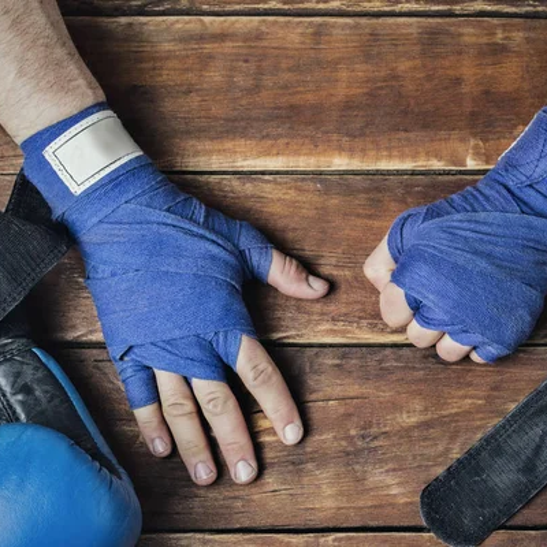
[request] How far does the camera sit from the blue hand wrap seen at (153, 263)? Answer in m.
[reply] 0.751 m from the camera.
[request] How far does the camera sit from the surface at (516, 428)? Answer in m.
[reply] 0.752 m from the camera.
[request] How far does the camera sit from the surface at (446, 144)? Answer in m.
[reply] 0.822 m from the camera.
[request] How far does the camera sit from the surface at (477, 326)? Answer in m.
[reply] 0.738 m from the camera.
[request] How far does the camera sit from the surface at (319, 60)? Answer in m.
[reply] 0.835 m from the camera.
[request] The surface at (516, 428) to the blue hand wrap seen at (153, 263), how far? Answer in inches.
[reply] Straight line: 9.6 in.
